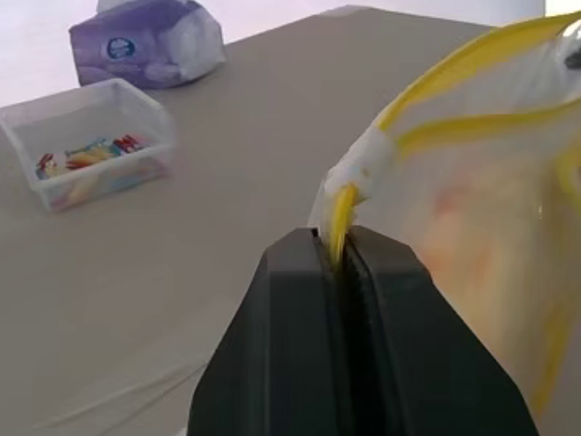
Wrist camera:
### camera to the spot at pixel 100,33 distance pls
Approx. 58.0 centimeters

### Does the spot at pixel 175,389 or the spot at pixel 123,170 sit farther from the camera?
The spot at pixel 123,170

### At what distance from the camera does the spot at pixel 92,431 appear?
Approx. 24.5 centimeters

